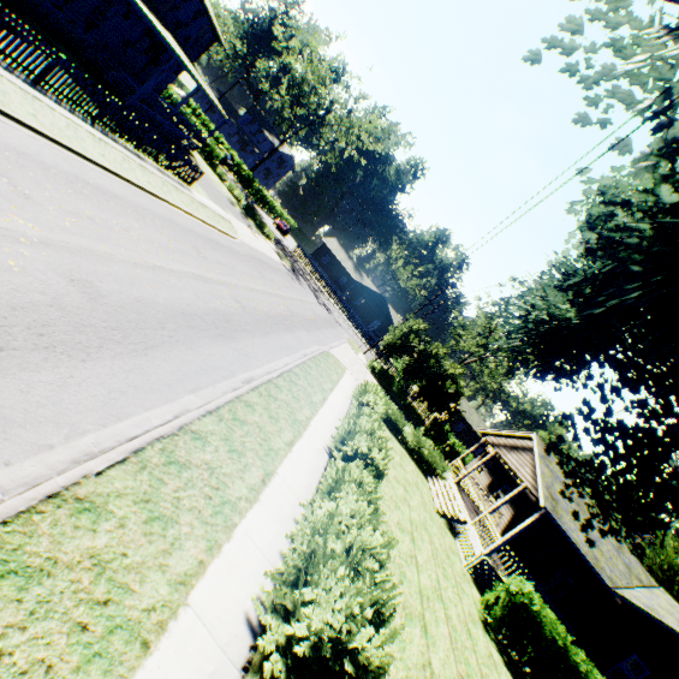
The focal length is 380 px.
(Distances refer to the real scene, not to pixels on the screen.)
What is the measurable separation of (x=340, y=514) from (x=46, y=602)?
5.24m

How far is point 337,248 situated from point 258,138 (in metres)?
26.8

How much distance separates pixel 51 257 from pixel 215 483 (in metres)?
5.18

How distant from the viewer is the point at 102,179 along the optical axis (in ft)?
39.7

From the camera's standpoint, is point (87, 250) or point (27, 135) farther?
point (27, 135)

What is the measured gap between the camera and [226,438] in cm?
799

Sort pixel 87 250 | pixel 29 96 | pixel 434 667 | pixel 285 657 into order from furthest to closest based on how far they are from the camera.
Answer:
1. pixel 29 96
2. pixel 434 667
3. pixel 87 250
4. pixel 285 657

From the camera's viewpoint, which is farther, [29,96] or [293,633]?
[29,96]

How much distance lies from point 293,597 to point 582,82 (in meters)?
10.8

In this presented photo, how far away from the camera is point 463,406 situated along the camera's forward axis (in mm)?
67714

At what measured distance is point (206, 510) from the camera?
6.14 m

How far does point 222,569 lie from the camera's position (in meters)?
5.65

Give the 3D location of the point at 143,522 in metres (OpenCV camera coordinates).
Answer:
(-2.51, 2.34, 5.06)

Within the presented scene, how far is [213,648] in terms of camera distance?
4.73 m

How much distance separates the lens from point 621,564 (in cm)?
1885

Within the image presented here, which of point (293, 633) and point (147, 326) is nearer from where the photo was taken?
point (293, 633)

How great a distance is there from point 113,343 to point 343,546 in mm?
5590

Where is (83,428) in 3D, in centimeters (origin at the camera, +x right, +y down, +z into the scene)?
(-350, 121, 539)

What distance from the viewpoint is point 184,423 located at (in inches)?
281

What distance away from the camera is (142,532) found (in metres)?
4.94

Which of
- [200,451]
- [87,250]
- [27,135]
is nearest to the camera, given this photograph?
[200,451]

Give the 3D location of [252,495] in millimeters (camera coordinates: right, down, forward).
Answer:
(-1635, 2957, 7427)

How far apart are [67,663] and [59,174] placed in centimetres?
1058
